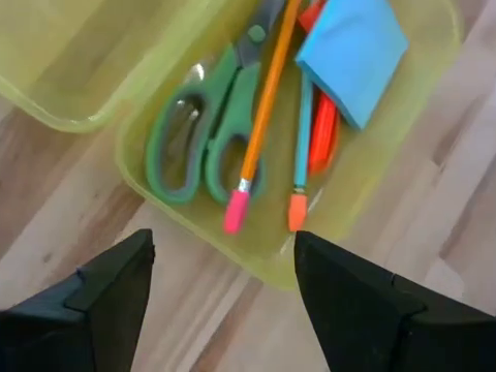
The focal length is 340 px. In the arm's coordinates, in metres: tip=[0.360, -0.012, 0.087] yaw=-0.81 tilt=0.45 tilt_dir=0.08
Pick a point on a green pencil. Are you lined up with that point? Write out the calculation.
Green pencil: at (304, 123)
Where the gripper would land: (169, 219)
Error right in the image ≈ 0.089 m
Error up in the image ≈ 0.062 m
Image right, in the arm's axes = (cos(yaw), sin(yaw)) = (cos(-0.81), sin(-0.81)) = (0.689, -0.724)
Image up, in the arm's axes = (-sin(yaw), cos(yaw)) = (0.724, 0.689)
Move = error right × image right + error up × image up = 0.089 × (0.689, -0.724) + 0.062 × (0.724, 0.689) = (0.106, -0.022) m
Target = tip + move = (0.360, -0.012) + (0.106, -0.022) = (0.466, -0.034) m
Distance to move = √(0.106² + (-0.022)²) = 0.108 m
Lined up (within 0.02 m)? 0.108 ≥ 0.02, so no
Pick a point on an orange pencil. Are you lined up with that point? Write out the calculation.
Orange pencil: at (265, 103)
Where the gripper would land: (169, 219)
Error right in the image ≈ 0.057 m
Error up in the image ≈ 0.071 m
Image right, in the arm's axes = (cos(yaw), sin(yaw)) = (cos(-0.81), sin(-0.81)) = (0.689, -0.724)
Image up, in the arm's axes = (-sin(yaw), cos(yaw)) = (0.724, 0.689)
Move = error right × image right + error up × image up = 0.057 × (0.689, -0.724) + 0.071 × (0.724, 0.689) = (0.091, 0.008) m
Target = tip + move = (0.360, -0.012) + (0.091, 0.008) = (0.451, -0.004) m
Distance to move = √(0.091² + 0.008²) = 0.091 m
Lined up (within 0.02 m)? 0.091 ≥ 0.02, so no
